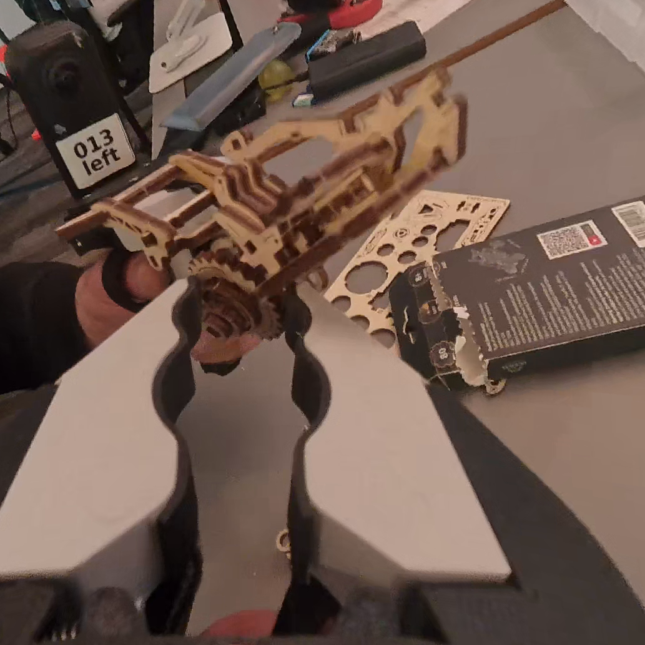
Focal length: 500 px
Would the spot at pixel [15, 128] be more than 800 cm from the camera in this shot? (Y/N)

N

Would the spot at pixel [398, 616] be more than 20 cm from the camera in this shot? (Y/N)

N

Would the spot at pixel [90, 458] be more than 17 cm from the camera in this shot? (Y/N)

N

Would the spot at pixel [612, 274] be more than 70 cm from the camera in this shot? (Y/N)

N

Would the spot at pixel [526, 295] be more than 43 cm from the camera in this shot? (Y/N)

N

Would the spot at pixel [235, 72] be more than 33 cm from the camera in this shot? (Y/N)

Y

